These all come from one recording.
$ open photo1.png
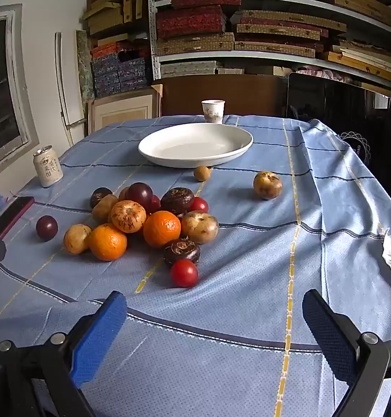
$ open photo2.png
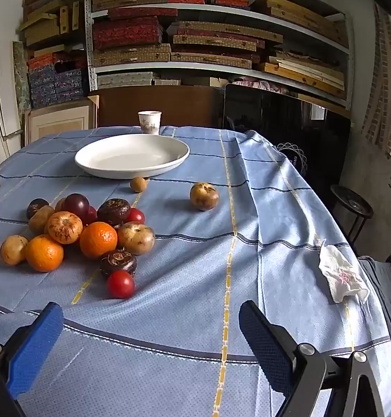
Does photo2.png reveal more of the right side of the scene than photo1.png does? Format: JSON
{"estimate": "yes"}
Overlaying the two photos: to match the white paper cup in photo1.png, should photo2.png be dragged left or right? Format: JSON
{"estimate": "right"}
